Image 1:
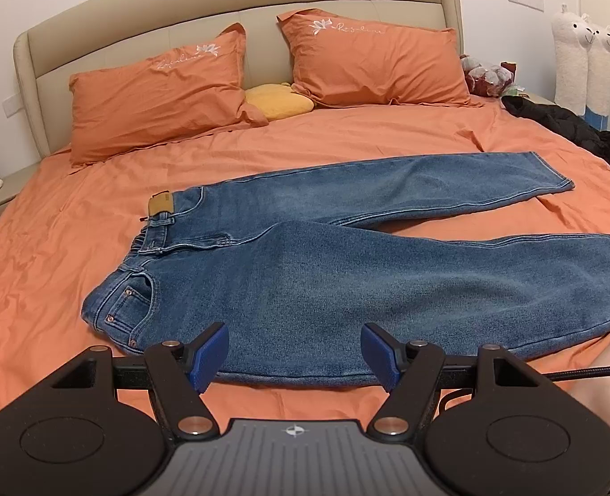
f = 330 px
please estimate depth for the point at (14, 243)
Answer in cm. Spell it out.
Fifty-eight centimetres
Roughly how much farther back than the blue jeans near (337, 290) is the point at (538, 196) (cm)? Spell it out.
Fifteen centimetres
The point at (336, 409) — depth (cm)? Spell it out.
Thirty centimetres
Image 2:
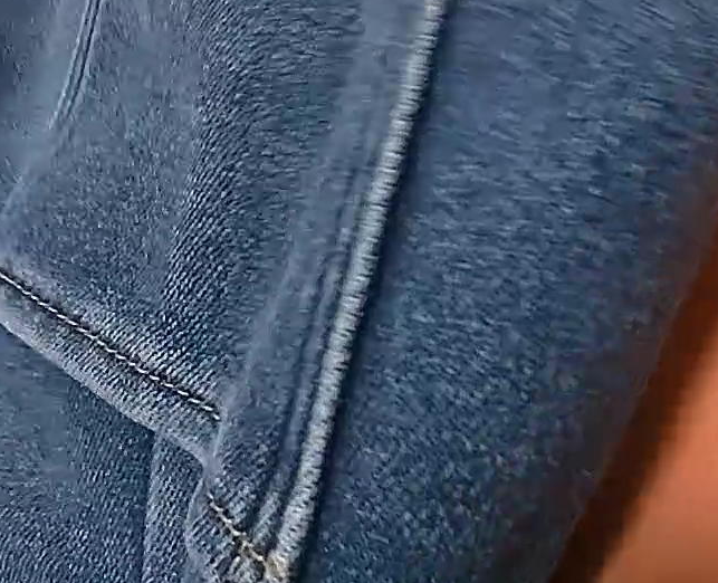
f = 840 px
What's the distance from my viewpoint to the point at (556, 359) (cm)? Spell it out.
Nine centimetres
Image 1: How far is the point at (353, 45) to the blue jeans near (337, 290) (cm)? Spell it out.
Ninety-three centimetres
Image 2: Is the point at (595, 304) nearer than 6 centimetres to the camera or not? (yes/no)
No
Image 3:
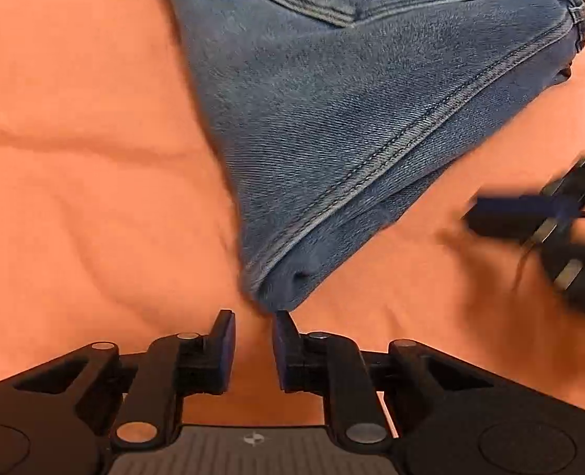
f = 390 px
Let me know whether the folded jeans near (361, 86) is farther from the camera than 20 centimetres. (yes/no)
No
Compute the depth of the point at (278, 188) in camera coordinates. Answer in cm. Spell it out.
Sixteen centimetres
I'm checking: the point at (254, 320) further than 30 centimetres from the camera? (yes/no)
No
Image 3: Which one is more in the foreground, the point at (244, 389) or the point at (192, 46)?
The point at (244, 389)
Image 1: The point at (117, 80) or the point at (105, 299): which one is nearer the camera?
The point at (105, 299)
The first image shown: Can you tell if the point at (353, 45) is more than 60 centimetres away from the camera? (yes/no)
Yes
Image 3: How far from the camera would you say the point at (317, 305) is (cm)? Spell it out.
Seventeen centimetres
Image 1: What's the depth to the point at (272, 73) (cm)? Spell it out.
One hundred ten centimetres
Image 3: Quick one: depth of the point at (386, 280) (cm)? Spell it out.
Eighteen centimetres
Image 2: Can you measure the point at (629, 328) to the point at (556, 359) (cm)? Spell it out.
One centimetre
